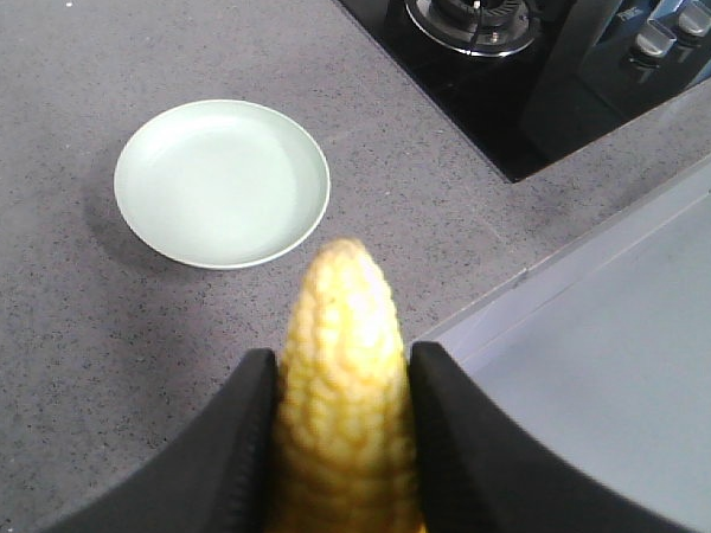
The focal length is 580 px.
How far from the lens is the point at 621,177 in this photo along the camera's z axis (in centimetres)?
65.7

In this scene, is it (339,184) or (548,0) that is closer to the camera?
(339,184)

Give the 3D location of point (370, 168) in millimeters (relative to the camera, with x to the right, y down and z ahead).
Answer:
(16, -102, 606)

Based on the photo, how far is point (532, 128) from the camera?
66.9 cm

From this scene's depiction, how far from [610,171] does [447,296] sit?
0.27m

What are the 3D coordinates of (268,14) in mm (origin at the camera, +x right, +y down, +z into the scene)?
(-106, -308, 703)

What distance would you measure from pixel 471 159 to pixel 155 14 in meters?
0.40

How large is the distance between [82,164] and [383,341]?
0.53 m

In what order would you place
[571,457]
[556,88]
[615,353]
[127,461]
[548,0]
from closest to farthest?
1. [127,461]
2. [556,88]
3. [548,0]
4. [571,457]
5. [615,353]

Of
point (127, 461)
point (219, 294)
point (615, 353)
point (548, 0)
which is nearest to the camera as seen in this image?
point (127, 461)

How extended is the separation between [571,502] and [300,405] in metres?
0.05

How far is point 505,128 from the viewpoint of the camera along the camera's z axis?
2.171ft

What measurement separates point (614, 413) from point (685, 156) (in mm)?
951

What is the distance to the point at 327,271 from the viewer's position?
11.0cm

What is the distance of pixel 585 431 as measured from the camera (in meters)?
1.43

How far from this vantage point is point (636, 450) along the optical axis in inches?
56.50

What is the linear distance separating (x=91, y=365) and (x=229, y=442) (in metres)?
0.43

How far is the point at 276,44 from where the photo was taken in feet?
2.23

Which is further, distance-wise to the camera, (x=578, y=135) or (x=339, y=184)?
(x=578, y=135)

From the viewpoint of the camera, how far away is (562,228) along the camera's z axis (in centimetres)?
60.7

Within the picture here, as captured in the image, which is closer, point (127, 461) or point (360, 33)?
point (127, 461)

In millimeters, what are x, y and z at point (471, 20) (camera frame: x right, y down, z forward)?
(142, -302, 709)

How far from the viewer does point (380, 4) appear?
0.74m
